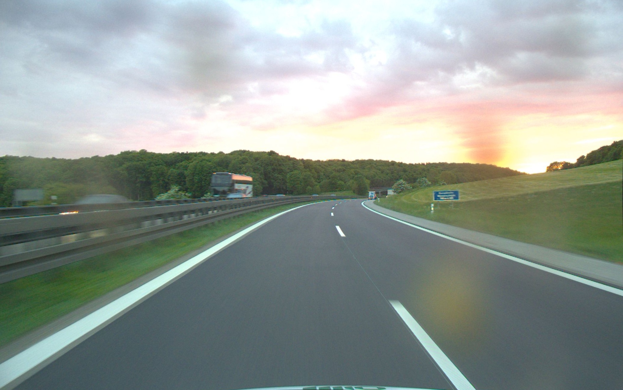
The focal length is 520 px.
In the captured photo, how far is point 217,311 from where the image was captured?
269 inches

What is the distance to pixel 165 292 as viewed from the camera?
7901 millimetres

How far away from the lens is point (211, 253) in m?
13.2

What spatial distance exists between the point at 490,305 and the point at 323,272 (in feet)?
12.2

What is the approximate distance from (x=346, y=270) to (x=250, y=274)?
193 cm

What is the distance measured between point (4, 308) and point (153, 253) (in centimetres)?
533

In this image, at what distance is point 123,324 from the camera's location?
236 inches

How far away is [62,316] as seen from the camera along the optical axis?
6.37m

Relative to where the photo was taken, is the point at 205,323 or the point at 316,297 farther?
the point at 316,297

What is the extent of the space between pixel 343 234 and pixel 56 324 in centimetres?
1430

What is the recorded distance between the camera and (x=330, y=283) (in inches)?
349

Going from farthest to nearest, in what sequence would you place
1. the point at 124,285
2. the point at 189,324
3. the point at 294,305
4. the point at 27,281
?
the point at 124,285 > the point at 27,281 > the point at 294,305 > the point at 189,324

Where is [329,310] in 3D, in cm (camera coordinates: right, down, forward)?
(17, 149, 687)

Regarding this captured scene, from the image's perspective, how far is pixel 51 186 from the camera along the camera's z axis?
159ft

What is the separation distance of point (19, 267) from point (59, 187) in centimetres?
4696

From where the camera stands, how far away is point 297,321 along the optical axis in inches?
245

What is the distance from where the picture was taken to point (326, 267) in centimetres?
1093

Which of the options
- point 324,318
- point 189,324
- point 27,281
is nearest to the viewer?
point 189,324

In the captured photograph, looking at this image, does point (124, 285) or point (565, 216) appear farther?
point (565, 216)

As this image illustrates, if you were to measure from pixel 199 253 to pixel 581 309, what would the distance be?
8918 millimetres

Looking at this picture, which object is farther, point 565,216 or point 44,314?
point 565,216

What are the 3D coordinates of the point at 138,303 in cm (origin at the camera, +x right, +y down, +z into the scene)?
(-242, 145, 712)

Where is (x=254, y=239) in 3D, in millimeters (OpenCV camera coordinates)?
(-2029, 1466, 17110)
